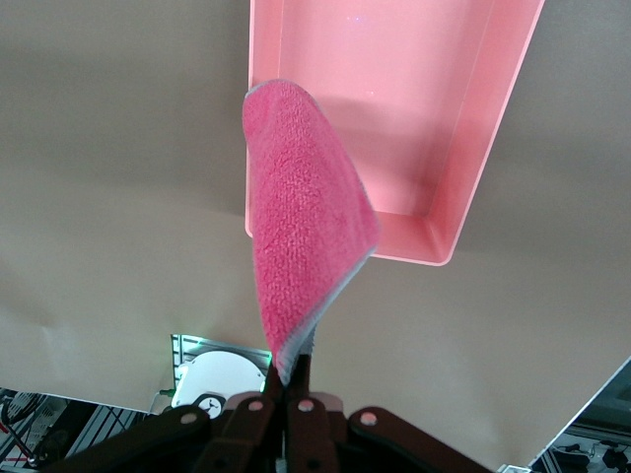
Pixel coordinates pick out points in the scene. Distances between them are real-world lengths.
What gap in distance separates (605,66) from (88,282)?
0.78 metres

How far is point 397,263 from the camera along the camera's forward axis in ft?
1.86

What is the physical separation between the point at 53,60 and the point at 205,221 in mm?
266

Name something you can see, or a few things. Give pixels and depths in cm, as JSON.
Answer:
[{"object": "cloth", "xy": [301, 236], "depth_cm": 15.5}]

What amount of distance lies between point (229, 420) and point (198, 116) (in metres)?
0.44

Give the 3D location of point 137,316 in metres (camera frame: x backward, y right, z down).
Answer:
(-0.674, -0.321, 0.140)

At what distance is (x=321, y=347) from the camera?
26.51 inches

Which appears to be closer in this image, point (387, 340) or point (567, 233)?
point (567, 233)

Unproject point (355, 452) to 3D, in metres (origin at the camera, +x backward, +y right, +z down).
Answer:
(-0.106, 0.010, 0.060)

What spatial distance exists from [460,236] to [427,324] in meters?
0.17

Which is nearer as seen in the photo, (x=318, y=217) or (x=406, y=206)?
(x=318, y=217)

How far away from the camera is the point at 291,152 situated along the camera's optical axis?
7.46 inches

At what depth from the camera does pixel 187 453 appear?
0.10 meters

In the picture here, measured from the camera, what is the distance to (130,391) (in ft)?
2.60

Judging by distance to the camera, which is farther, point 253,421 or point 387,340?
point 387,340

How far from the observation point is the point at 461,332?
0.63 metres

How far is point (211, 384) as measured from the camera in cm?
64.9

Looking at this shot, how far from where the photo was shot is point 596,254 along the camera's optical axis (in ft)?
1.74
